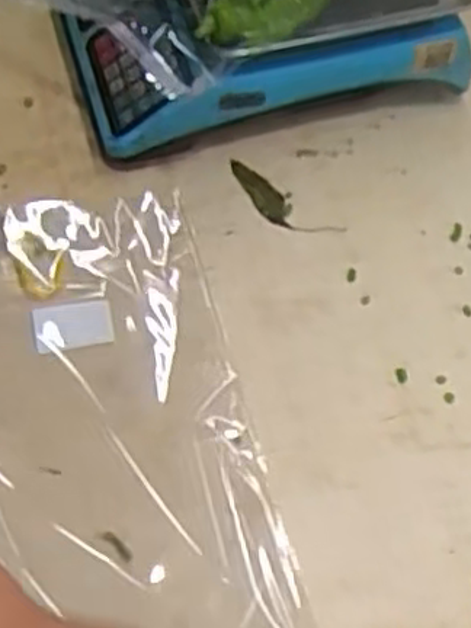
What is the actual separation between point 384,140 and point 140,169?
22.5 centimetres

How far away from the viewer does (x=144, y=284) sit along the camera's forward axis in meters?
0.75

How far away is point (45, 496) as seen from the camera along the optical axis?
64.6cm

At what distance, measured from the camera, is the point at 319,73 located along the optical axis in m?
0.77

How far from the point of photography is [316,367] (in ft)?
2.33

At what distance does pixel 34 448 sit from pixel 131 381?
8.7 cm

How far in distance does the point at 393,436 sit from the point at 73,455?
0.779 feet

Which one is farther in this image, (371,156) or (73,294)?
(371,156)

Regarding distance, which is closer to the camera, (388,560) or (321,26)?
(388,560)

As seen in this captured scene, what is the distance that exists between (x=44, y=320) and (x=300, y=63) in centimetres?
29.3

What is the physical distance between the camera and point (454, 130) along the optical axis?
0.85 m

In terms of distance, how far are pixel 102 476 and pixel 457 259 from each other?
1.141 ft

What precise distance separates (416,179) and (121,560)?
1.390 ft

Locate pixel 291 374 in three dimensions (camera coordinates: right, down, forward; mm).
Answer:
(43, 47, 705)

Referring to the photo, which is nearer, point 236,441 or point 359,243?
point 236,441

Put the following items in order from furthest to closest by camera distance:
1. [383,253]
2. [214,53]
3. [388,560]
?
[383,253]
[214,53]
[388,560]

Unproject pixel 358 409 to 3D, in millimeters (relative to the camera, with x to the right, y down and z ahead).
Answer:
(94, 73, 691)

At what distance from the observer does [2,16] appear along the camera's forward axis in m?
0.93

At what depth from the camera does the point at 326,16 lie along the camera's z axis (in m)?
0.73

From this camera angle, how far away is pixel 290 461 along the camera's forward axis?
667 mm

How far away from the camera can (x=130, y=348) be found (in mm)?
715

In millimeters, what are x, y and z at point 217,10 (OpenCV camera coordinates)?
(-14, -233, 715)

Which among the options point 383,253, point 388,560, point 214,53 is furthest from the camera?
point 383,253
